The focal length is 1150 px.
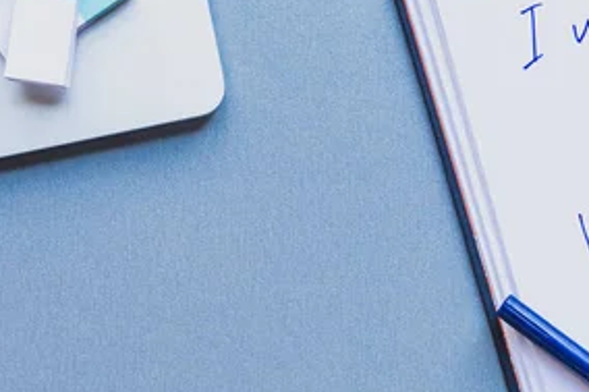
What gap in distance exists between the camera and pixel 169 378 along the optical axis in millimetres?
499

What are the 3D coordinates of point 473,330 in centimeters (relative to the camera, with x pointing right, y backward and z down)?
(8, -49, 6)

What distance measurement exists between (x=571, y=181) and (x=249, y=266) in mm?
142

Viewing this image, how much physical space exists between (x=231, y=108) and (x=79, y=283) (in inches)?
3.9

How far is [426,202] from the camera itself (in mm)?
495

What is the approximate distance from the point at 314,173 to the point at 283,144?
18 millimetres

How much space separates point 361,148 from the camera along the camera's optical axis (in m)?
0.50

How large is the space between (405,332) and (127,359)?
0.12 m

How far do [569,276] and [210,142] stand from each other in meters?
0.16

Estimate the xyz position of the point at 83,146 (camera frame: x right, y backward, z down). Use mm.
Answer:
(-90, -501, -21)

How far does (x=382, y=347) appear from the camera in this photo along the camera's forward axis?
50 centimetres

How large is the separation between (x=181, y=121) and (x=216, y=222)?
0.05 m

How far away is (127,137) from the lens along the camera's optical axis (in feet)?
1.64

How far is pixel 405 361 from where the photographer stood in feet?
1.62

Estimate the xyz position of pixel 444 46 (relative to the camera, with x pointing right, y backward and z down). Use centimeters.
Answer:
(6, -49, -6)

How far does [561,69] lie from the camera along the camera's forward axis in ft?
1.59

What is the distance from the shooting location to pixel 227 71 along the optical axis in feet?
1.64

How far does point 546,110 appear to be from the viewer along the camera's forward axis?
0.48 metres
